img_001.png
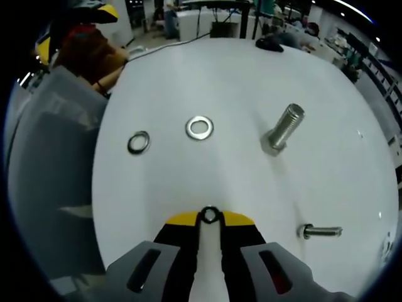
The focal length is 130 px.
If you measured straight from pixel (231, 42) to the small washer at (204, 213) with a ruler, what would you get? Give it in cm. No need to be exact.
Approximately 46 centimeters
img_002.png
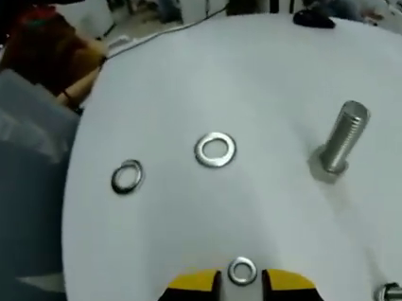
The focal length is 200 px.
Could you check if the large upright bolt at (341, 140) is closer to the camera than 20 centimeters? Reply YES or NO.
YES
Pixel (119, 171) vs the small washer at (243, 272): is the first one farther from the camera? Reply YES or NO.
YES
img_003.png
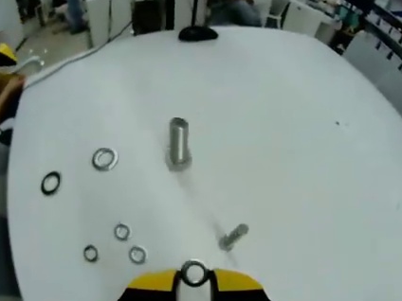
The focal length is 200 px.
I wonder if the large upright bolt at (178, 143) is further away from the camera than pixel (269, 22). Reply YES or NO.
NO
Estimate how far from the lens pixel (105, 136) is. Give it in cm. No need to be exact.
Approximately 26 centimeters
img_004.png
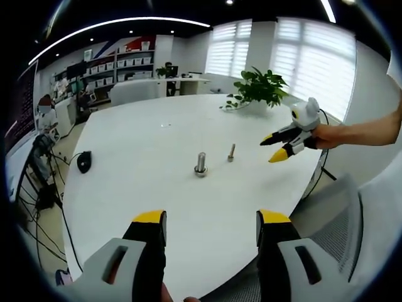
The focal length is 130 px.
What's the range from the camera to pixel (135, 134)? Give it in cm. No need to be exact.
Approximately 50 centimeters
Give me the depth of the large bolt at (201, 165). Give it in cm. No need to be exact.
Approximately 34 centimeters
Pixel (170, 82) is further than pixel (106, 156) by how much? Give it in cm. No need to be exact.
Approximately 298 centimeters
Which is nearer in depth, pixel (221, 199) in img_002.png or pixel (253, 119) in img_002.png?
Pixel (221, 199) in img_002.png
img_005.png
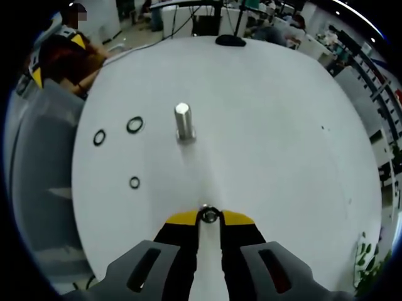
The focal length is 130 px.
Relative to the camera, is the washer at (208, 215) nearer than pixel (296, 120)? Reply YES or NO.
YES
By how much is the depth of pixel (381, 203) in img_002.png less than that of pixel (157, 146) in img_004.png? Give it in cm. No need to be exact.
34 centimeters
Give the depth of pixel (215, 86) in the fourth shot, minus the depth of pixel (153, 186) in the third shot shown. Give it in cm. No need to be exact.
365 centimeters
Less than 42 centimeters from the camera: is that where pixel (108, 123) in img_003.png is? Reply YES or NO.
YES
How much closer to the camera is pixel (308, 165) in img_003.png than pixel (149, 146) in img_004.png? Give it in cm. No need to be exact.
17 centimeters
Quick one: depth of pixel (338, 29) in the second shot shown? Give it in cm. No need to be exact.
Approximately 33 centimeters
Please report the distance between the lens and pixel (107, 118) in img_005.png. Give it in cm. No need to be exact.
Approximately 21 centimeters
